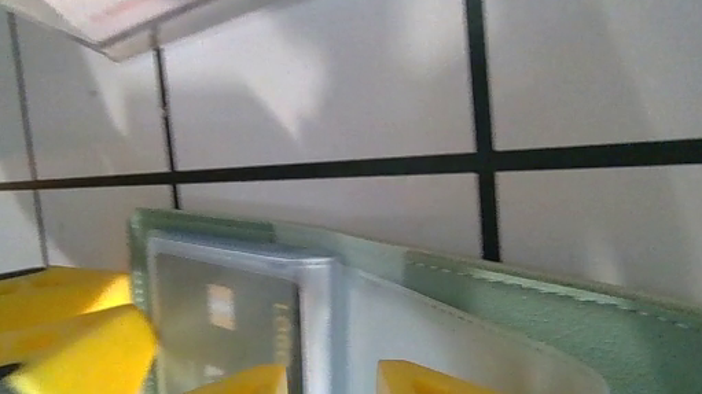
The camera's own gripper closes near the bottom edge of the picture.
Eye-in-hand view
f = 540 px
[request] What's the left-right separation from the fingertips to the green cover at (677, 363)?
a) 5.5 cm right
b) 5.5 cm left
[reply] a
